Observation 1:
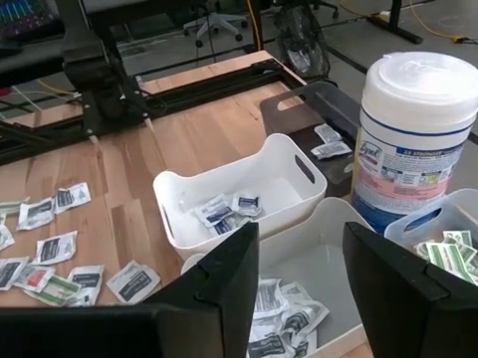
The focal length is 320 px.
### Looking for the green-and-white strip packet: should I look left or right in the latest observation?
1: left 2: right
1

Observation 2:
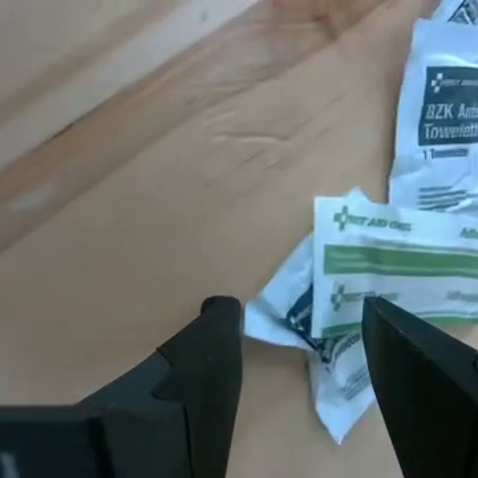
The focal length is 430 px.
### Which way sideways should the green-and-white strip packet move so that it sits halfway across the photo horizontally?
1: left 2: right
1

